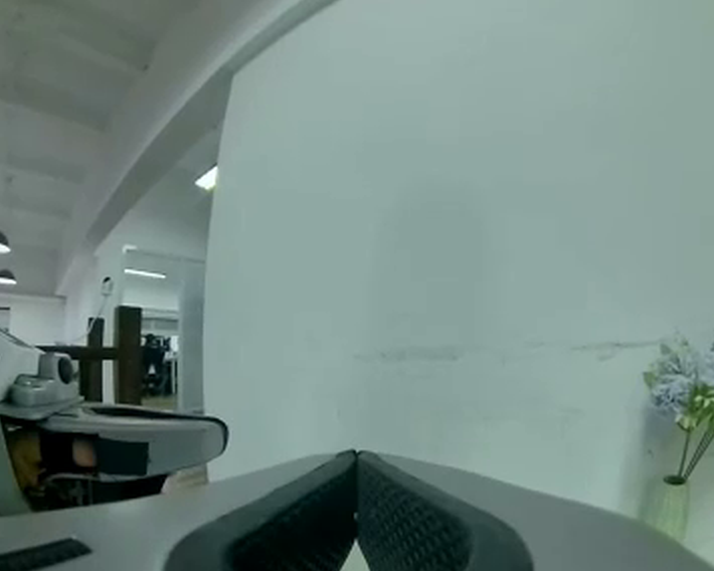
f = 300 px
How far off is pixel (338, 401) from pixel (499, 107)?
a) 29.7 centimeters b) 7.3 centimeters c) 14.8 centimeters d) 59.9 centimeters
d
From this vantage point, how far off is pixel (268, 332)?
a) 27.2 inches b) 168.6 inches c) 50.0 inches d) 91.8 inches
a
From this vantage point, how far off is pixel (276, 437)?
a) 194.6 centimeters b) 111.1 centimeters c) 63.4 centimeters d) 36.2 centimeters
c
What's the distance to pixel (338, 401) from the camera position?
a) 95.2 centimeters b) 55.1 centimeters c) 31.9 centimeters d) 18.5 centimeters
b
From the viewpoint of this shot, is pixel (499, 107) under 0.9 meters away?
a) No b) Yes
b
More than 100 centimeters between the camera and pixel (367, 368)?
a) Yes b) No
b
